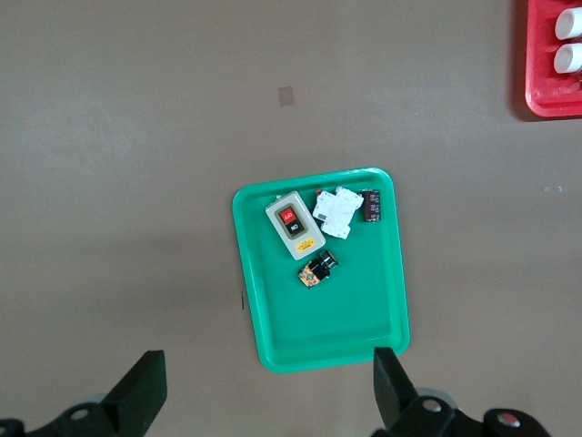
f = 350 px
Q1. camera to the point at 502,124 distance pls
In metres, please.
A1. 0.563

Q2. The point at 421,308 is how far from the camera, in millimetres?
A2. 618

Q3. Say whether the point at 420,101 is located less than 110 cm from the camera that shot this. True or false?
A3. True

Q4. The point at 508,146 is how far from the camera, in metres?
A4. 0.569

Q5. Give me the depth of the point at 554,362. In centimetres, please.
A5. 63.0

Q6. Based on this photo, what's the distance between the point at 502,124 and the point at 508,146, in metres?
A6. 0.037

